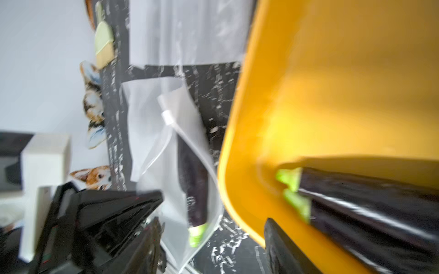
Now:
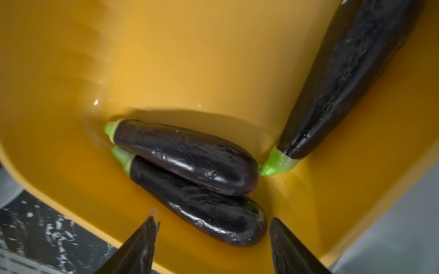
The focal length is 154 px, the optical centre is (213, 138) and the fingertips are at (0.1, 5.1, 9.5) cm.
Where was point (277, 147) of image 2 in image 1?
out of view
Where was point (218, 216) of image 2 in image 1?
out of view
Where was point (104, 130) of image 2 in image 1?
[278, 177]
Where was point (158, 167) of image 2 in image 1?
[356, 221]
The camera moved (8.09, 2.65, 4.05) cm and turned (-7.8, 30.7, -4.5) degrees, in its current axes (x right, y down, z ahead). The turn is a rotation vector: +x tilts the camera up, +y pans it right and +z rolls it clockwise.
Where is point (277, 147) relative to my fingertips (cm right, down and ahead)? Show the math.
Match in image 1: out of view, so can't triangulate
Depth by eye ≈ 12.6 cm
Right of the camera = (x − centre x) × depth ÷ focal length = (277 − 213) × 12.6 ÷ 154 = 5.2 cm
Down from the camera = (y − centre y) × depth ÷ focal length = (147 − 138) × 12.6 ÷ 154 = 0.7 cm
Offset = (right, down, depth) − fingertips = (5.2, 0.7, 12.6) − (0.1, 5.1, 9.5) = (5.1, -4.4, 3.1) cm
Between the fingers? no
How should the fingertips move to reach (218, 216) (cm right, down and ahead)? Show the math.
Match in image 1: out of view, so can't triangulate
Depth by eye ≈ 12.5 cm
Right of the camera ≈ 0.5 cm
Down from the camera ≈ 5.9 cm
Offset = (right, down, depth) − fingertips = (0.5, 5.9, 12.5) − (0.1, 5.1, 9.5) = (0.4, 0.8, 3.0) cm
Between the fingers? no
